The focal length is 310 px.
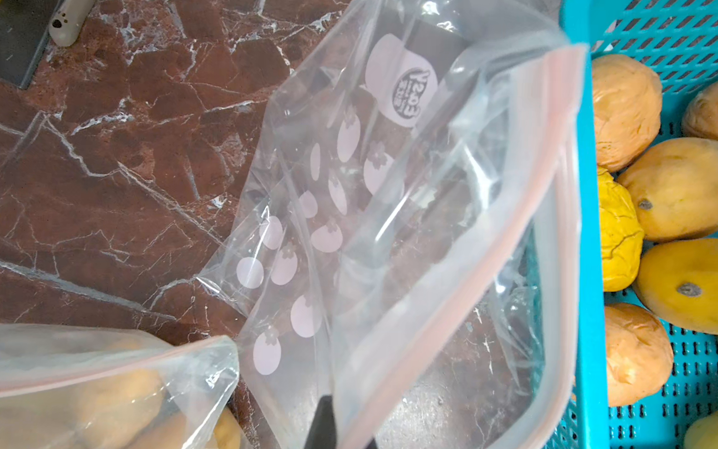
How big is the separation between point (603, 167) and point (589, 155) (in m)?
0.084

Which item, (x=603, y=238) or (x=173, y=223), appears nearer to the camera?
(x=603, y=238)

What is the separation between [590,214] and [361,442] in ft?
0.495

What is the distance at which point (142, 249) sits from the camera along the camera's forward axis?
245mm

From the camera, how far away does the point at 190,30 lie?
0.845 feet

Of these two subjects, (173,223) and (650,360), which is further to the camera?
(173,223)

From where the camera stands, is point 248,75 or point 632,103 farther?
point 248,75

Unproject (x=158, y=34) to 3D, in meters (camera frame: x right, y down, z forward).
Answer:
(-0.171, -0.150, 0.256)

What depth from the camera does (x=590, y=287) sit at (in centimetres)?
15.4

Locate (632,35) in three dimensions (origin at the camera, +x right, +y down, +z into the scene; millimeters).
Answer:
(171, -110, 207)

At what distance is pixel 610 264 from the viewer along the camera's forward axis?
0.693ft

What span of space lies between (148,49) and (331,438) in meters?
0.314

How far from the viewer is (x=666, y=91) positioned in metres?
0.258

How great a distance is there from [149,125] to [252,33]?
0.113m

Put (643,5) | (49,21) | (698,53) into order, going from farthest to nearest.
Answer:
(49,21) > (698,53) > (643,5)

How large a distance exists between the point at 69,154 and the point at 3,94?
0.077m

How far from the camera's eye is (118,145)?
25.0 centimetres

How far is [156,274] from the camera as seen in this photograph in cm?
24.5

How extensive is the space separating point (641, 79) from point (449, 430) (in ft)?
0.855

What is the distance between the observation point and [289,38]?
0.261 metres

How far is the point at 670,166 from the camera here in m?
0.212

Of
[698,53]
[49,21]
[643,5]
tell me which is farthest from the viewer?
[49,21]

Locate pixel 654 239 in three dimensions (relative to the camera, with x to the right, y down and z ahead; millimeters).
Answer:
(207, 11, 228)
